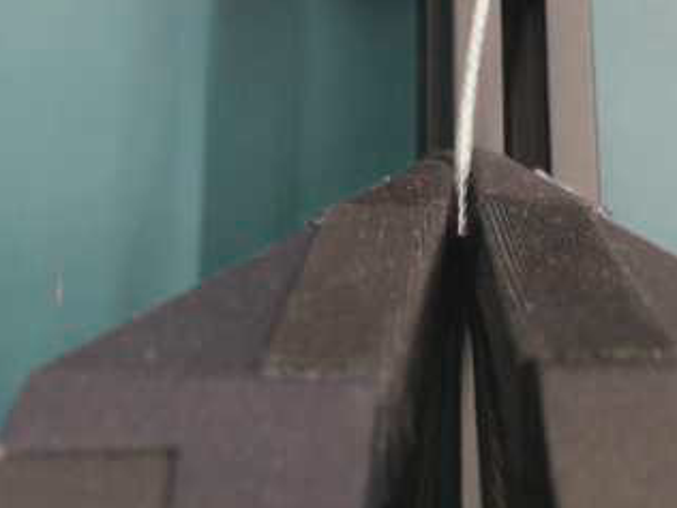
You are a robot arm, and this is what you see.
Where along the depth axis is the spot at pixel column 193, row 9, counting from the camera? approx. 21 centimetres
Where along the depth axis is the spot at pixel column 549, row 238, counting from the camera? approx. 10 centimetres
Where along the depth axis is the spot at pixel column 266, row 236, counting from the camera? approx. 20 centimetres
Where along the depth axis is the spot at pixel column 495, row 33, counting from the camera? approx. 18 centimetres
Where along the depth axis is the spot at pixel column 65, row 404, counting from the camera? approx. 7 centimetres
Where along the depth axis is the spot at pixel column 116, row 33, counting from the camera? approx. 20 centimetres
